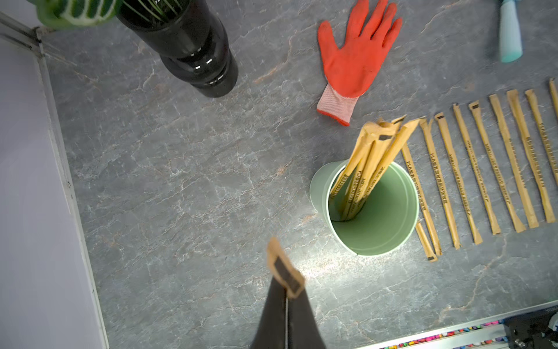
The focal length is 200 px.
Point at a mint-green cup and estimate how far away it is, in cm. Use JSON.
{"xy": [396, 195], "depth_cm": 25.8}
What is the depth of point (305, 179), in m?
0.377
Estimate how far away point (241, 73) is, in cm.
38.1
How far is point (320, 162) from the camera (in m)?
0.376
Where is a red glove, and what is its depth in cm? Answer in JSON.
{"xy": [353, 63], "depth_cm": 36.1}
